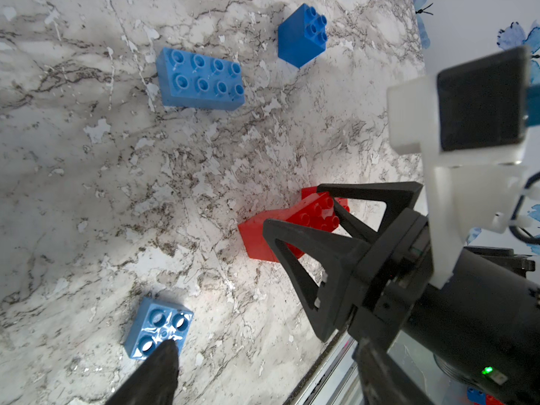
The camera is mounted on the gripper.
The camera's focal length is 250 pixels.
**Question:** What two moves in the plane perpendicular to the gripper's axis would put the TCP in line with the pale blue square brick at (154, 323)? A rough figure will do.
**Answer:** 71 mm to the left; 50 mm down

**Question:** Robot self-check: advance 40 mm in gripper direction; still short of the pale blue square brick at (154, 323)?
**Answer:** Yes

